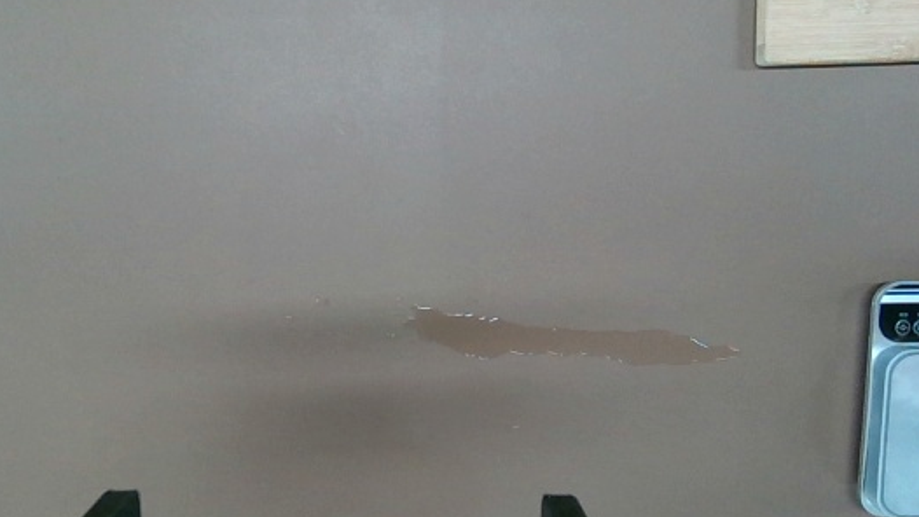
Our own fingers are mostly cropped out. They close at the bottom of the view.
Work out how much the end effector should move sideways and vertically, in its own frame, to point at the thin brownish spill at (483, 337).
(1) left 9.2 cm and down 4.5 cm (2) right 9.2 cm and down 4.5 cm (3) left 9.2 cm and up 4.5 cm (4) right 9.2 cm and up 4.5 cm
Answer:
(2) right 9.2 cm and down 4.5 cm
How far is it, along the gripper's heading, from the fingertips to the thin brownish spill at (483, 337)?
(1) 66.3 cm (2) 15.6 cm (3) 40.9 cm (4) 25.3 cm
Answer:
(3) 40.9 cm
